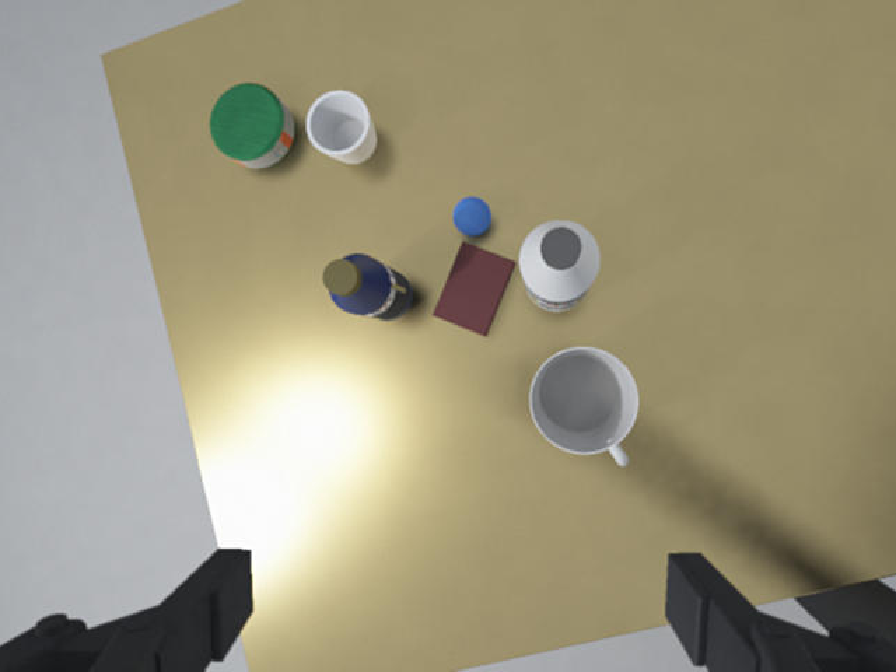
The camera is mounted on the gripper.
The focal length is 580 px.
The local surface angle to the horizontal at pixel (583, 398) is 0 degrees.
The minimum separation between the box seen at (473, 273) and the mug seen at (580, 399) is 7 cm.
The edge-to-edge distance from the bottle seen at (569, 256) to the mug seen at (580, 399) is 4 cm.
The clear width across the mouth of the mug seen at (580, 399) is 9 cm.
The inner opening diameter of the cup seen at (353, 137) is 6 cm.
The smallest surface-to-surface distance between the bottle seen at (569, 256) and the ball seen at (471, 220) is 5 cm.
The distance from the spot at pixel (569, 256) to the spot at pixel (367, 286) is 18 cm.
